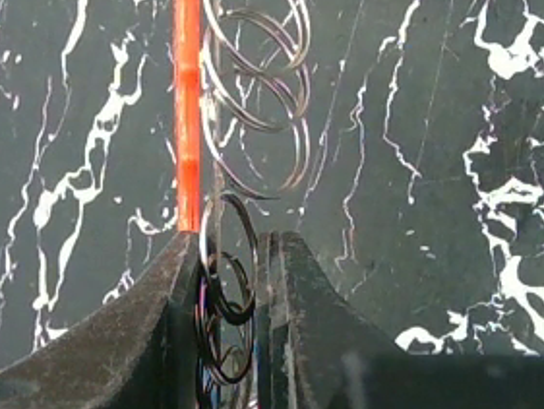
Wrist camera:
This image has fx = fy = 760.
The camera is separated from pixel (386, 113) by 28.0 centimeters.
From where the picture was taken, pixel (12, 221) is about 41.7 centimeters away.
In this image, pixel (14, 256) is behind pixel (512, 55) by roughly 16.5 centimeters.
Along the camera's viewing axis, pixel (372, 190) is 28.4 centimeters out.
Pixel (351, 169) has a depth from the camera of 28.9 centimeters.
Pixel (113, 88) has a depth from the camera of 36.8 centimeters.
Taking depth into account, pixel (351, 169) and pixel (12, 221) are 21.6 centimeters apart.
